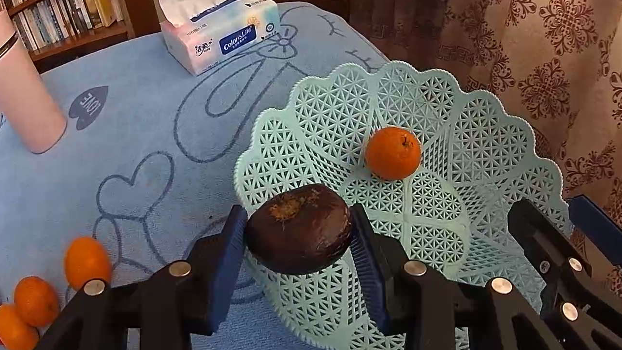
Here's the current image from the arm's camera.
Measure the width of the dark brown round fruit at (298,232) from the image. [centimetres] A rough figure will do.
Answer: 4
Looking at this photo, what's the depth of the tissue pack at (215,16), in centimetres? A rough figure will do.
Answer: 31
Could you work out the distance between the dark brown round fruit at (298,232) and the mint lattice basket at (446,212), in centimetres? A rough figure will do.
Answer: 14
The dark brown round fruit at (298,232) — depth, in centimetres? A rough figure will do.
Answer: 10
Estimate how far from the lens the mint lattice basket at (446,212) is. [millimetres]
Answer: 191
